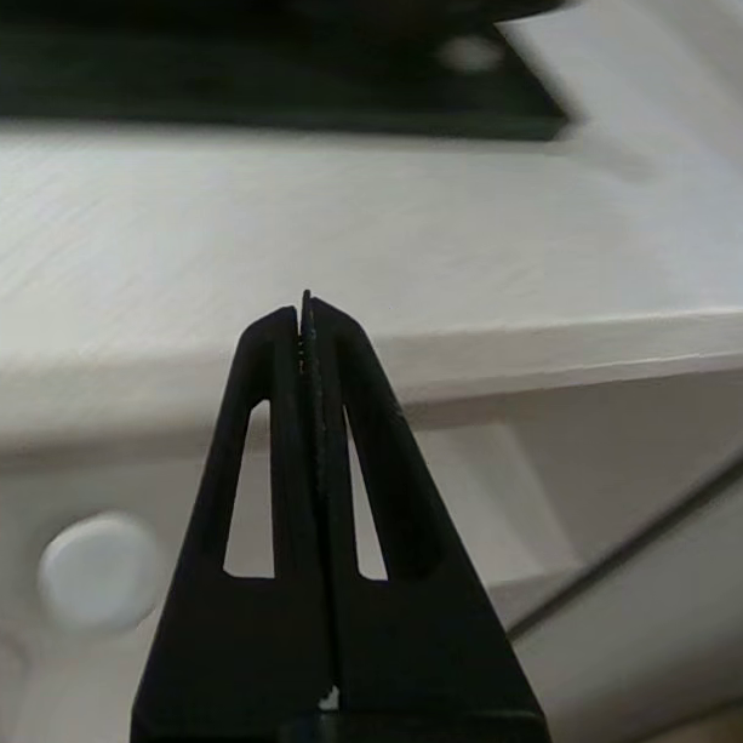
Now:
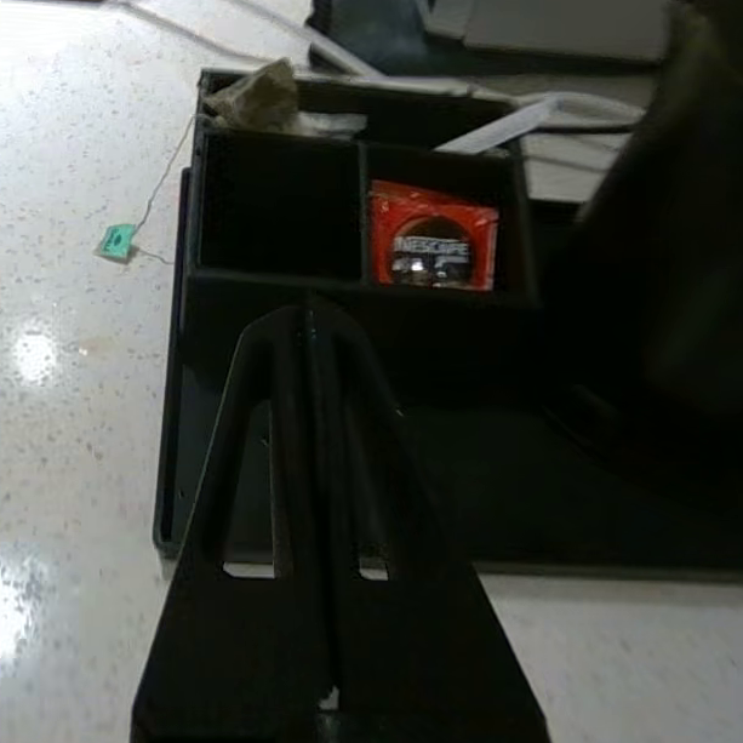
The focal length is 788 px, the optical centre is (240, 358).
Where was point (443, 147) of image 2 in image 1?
out of view
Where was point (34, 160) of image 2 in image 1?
out of view
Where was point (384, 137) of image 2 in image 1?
out of view
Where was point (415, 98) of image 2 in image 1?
out of view
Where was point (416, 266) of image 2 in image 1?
out of view
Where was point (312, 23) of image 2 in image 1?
out of view
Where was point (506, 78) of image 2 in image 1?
out of view
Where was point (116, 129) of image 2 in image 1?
out of view
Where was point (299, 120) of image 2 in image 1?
out of view
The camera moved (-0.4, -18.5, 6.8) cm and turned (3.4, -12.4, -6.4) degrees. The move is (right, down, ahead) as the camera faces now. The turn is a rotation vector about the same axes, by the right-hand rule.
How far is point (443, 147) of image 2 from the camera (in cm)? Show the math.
Same point in image 1: out of view, so can't triangulate
Depth: about 40.7 cm
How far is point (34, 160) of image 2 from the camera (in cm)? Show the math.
Same point in image 1: out of view, so can't triangulate
Depth: about 47.6 cm
